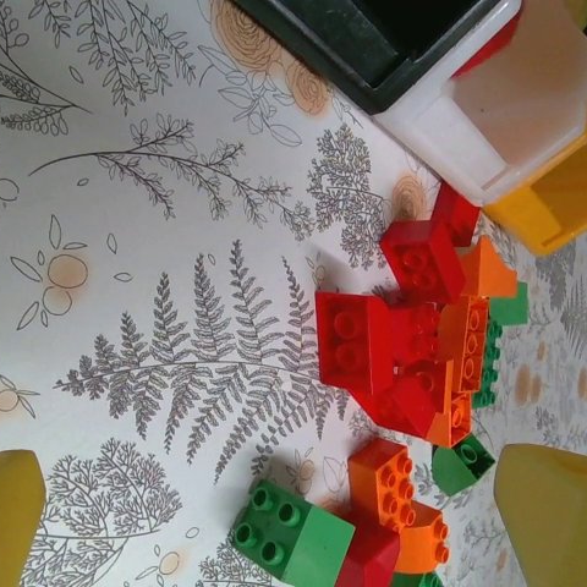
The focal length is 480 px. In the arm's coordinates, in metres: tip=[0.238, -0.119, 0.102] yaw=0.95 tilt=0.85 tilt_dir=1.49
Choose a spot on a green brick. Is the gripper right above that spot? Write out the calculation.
Green brick: at (300, 543)
Spot straight below the gripper: (79, 389)
Gap right in the image ~ 0.074 m
Gap up in the image ~ -0.072 m
Image right, in the arm's axes = (cos(yaw), sin(yaw)) = (cos(0.95), sin(0.95)) = (0.582, 0.813)
Image up, in the arm's axes = (-sin(yaw), cos(yaw)) = (-0.813, 0.582)
Move = gap right * image right + gap up * image up = 0.074 * (0.582, 0.813) + (-0.072) * (-0.813, 0.582) = (0.102, 0.018) m
New position = tip + move = (0.238, -0.119) + (0.102, 0.018) = (0.340, -0.101) m
Length of the move = sqrt(0.102**2 + 0.018**2) = 0.104 m
Lined up (within 0.02 m)? 0.104 >= 0.02, so no
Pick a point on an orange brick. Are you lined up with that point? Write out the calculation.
Orange brick: at (382, 467)
Spot straight below the gripper: (79, 389)
Gap right in the image ~ 0.153 m
Gap up in the image ~ -0.069 m
Image right, in the arm's axes = (cos(yaw), sin(yaw)) = (cos(0.95), sin(0.95)) = (0.582, 0.813)
Image up, in the arm's axes = (-sin(yaw), cos(yaw)) = (-0.813, 0.582)
Move = gap right * image right + gap up * image up = 0.153 * (0.582, 0.813) + (-0.069) * (-0.813, 0.582) = (0.145, 0.084) m
New position = tip + move = (0.238, -0.119) + (0.145, 0.084) = (0.383, -0.035) m
Length of the move = sqrt(0.145**2 + 0.084**2) = 0.168 m
Lined up (within 0.02 m)? 0.168 >= 0.02, so no
